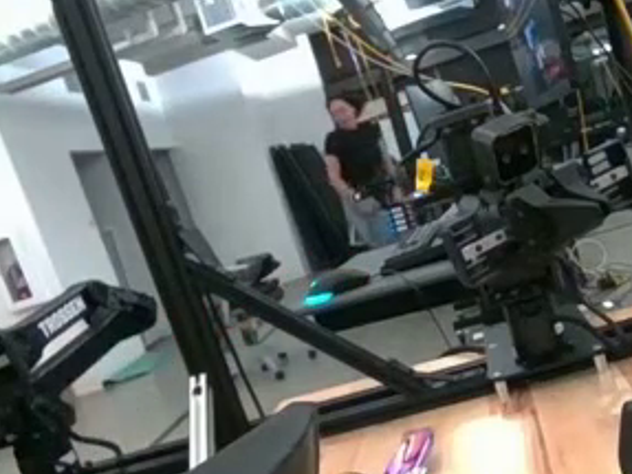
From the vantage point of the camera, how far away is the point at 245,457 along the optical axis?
0.083 m

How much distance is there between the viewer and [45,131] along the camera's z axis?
546.5 centimetres

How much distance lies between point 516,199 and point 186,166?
16.634 ft

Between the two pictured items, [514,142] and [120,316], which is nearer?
[514,142]

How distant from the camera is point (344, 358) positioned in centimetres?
76.9

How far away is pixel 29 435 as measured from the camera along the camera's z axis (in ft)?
2.725

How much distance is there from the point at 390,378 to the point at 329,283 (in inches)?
22.97

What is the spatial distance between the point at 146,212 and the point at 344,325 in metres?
0.566

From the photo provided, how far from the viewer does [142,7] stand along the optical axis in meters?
5.174

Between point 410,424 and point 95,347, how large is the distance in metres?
0.395

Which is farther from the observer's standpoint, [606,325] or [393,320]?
[393,320]

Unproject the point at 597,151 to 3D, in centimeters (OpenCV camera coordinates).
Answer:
(24.7, -7.5, 60.7)

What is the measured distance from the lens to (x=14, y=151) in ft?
17.134

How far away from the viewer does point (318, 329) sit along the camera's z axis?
30.48 inches

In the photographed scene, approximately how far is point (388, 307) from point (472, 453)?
0.639 meters

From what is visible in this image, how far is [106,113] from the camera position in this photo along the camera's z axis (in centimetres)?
77.4

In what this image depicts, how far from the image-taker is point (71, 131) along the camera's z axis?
569.1 centimetres

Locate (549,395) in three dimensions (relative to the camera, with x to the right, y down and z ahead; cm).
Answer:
(23.2, 15.7, 67.6)

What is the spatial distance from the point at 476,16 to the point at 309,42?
1.224m

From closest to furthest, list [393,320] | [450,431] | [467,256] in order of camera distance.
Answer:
[467,256]
[450,431]
[393,320]

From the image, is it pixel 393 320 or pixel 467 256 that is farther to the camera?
pixel 393 320

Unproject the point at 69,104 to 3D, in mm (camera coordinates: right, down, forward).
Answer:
(-1810, -967, 5751)

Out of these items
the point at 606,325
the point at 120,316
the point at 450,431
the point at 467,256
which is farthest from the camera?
the point at 120,316
